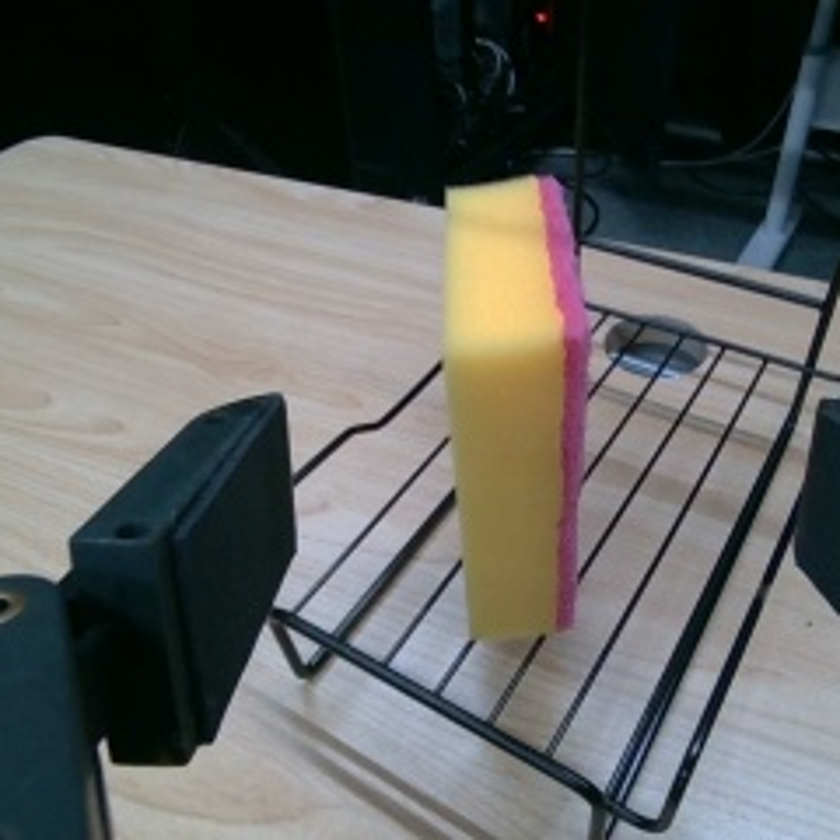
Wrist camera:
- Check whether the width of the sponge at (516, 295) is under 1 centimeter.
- No.
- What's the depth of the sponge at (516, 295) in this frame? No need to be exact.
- 16 centimeters.
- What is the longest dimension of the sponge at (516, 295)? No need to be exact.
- 12 centimeters.
